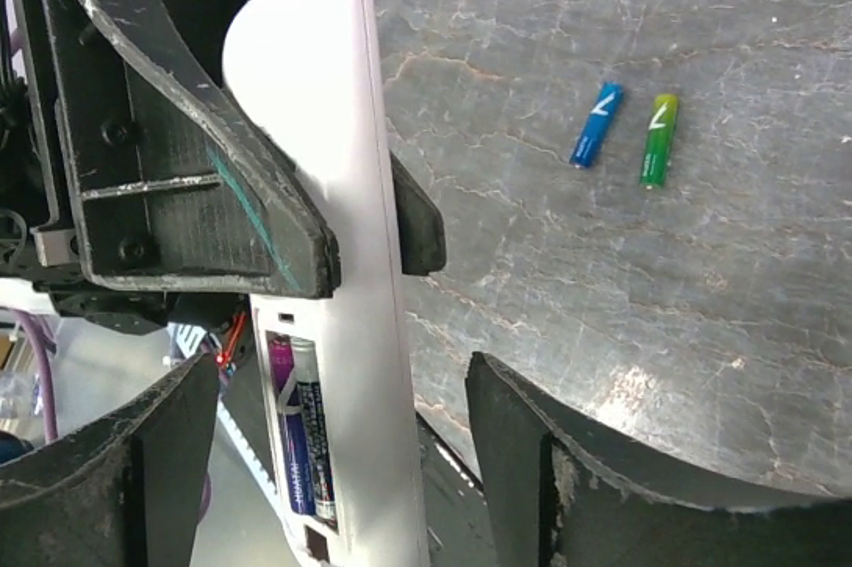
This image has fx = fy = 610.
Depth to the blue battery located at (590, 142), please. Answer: Looks like 30.0 centimeters.
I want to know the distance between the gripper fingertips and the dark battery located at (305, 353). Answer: The dark battery located at (305, 353) is 2.0 centimeters away.
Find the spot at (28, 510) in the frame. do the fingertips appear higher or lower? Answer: The fingertips are higher in the frame.
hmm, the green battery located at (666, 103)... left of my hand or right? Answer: Right, no doubt.
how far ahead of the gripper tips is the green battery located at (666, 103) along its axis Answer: The green battery located at (666, 103): 15.9 centimeters.
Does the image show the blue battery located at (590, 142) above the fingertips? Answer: Yes.
